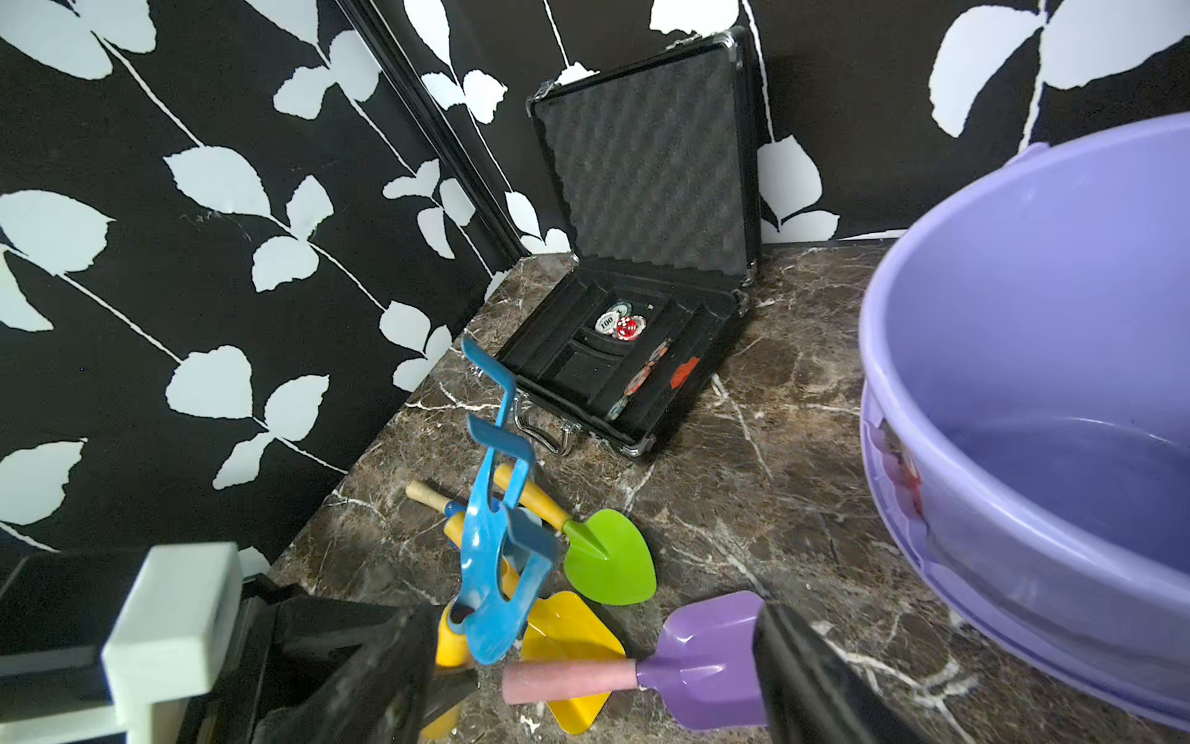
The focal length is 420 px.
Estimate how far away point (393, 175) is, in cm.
68.9
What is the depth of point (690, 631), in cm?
30.3
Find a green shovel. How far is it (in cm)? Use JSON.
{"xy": [609, 562], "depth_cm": 37.0}
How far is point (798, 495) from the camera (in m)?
0.33
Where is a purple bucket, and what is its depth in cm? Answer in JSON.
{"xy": [1026, 314], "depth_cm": 23.6}
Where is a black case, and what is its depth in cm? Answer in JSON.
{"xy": [646, 132], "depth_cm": 43.5}
